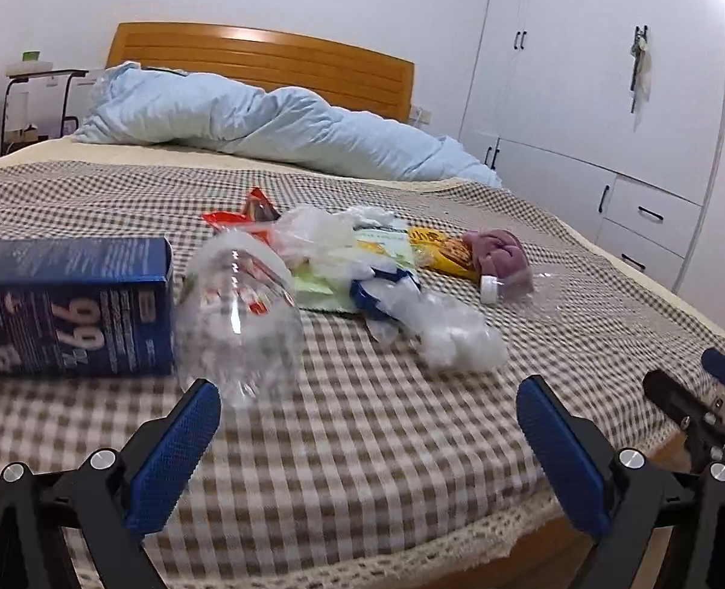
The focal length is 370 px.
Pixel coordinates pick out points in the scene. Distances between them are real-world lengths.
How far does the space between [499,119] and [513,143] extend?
0.226 metres

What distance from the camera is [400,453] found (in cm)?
18.6

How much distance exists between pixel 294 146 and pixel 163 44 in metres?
1.344

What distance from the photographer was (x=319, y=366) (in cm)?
23.4

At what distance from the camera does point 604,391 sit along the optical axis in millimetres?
270

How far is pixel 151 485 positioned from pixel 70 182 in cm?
65.5

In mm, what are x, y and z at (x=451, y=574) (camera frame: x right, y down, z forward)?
(51, 164, 167)

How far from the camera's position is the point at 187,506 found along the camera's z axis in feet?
0.447

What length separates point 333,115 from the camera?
37.74 inches

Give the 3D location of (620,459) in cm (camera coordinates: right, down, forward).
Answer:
(6.2, 4.0, 6.7)

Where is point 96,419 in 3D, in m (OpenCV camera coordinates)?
(-0.136, 0.066, 0.147)

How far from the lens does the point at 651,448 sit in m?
0.248

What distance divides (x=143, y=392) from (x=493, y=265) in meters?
0.392

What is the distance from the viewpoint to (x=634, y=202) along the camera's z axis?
1142 mm

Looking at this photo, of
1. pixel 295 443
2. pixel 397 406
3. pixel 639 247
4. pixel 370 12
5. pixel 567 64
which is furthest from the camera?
pixel 370 12

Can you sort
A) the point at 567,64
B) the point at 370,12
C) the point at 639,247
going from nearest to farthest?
1. the point at 639,247
2. the point at 567,64
3. the point at 370,12

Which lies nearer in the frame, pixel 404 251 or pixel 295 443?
pixel 295 443

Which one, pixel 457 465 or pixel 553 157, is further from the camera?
pixel 553 157

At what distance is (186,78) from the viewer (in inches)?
40.18

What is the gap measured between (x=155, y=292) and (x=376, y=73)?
2.150m

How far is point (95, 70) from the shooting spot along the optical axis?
1354mm

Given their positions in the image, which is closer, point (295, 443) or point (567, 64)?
point (295, 443)

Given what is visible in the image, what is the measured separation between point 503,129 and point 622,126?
2.652 ft
